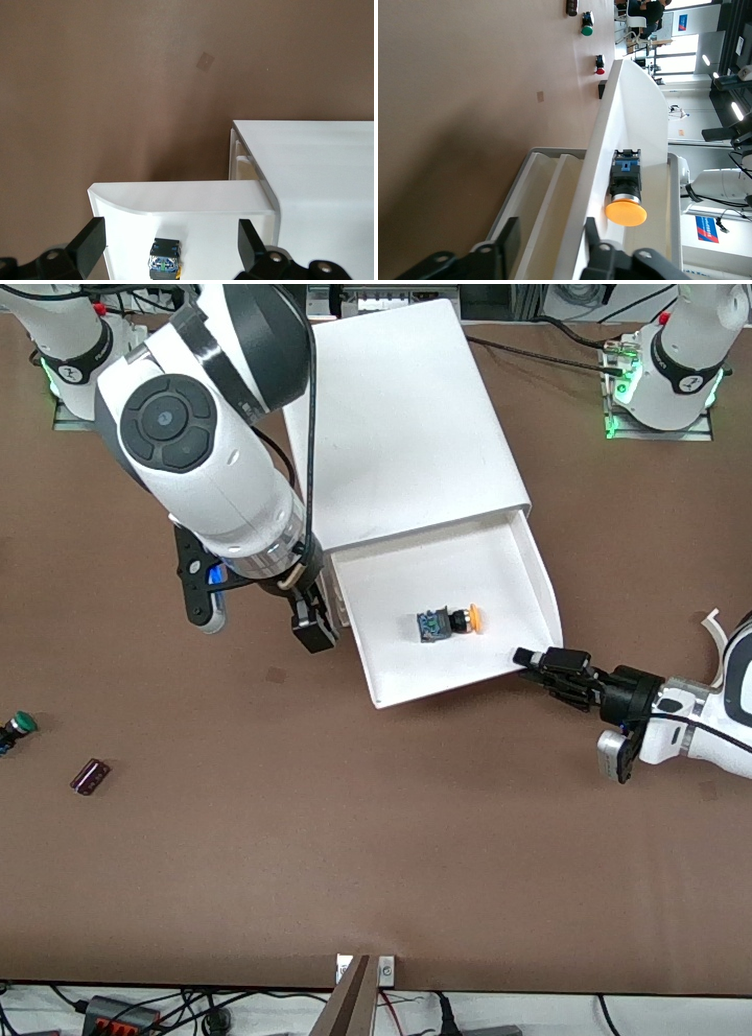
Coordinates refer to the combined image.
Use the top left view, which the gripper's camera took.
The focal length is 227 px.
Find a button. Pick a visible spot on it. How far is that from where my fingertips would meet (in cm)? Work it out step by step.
Where the fingertips would meet: at (173, 223), depth ~ 16.4 cm
Button: at (164, 258), depth ~ 26.9 cm
Forward = object depth - fingertip depth = 26.9 - 16.4 = 10.5 cm
Right of the fingertips ~ -1.8 cm
Down from the fingertips ~ 8.2 cm
Distance = sqrt(forward**2 + right**2 + down**2) = sqrt(10.5**2 + (-1.8)**2 + 8.2**2) = 13.4 cm
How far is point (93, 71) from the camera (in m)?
0.421
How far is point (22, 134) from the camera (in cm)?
46.4
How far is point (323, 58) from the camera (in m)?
0.409
